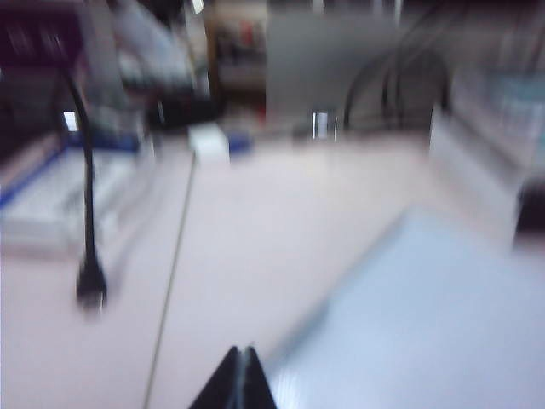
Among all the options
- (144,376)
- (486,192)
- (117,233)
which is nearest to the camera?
(144,376)

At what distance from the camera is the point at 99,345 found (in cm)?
25.6

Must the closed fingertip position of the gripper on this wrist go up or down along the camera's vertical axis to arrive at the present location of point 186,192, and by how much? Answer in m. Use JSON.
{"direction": "up", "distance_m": 0.051}

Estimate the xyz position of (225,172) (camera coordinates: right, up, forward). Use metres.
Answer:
(-0.064, 0.039, 0.456)

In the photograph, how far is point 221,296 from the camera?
0.975 ft

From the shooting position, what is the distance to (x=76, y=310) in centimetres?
27.9

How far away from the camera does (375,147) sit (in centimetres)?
53.2

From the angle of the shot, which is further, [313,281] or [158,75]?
[158,75]

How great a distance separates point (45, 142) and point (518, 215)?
0.545 metres

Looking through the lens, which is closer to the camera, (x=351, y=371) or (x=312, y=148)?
(x=351, y=371)

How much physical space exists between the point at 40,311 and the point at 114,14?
0.443 m

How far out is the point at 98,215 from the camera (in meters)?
0.353

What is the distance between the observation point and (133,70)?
20.97 inches

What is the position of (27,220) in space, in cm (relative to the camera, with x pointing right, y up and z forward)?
(-21.1, -1.2, 32.5)

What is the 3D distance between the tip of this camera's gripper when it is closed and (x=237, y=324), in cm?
18.9

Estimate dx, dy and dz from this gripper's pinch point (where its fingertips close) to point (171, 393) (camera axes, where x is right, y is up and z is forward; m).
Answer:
(-0.056, -0.075, 0.138)

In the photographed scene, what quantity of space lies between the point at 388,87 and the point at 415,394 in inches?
16.35

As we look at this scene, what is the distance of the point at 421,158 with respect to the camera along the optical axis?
20.23 inches

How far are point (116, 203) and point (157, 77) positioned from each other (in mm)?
234

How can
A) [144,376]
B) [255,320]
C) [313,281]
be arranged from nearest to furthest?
1. [144,376]
2. [255,320]
3. [313,281]

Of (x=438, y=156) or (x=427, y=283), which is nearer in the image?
(x=427, y=283)

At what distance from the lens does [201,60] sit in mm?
579

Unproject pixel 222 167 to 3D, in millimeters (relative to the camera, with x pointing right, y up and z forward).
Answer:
(-69, 46, 466)

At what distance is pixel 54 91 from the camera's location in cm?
50.0

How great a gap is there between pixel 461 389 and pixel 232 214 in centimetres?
24.1

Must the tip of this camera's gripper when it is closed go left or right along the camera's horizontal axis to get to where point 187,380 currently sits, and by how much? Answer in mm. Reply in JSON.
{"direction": "left", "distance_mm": 47}

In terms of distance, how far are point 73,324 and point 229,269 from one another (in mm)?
117
